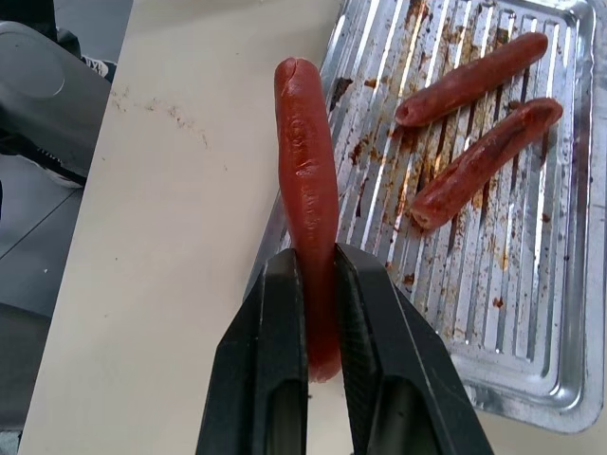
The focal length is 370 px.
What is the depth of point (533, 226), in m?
0.173
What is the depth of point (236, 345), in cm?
6.4
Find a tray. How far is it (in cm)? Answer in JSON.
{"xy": [506, 280], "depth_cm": 16.5}
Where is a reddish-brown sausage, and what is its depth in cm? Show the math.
Position in the image: (306, 165)
Edges: (293, 57), (331, 376)
Size in the image = √((331 - 293)² + (376 - 57)²) = 321 px
Real size ≈ 8.8 cm
Distance = focal length · real size / size in the image = 370 · 8.8 / 321 = 10.1 cm
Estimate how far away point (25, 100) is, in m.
0.312
